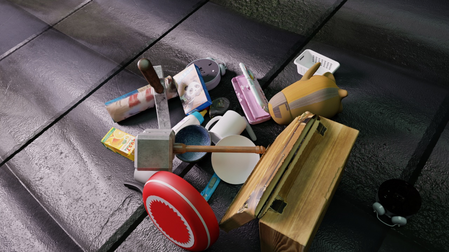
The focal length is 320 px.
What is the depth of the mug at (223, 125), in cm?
94.7
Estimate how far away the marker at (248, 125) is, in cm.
97.9
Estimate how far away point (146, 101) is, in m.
1.011
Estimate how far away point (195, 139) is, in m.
0.890
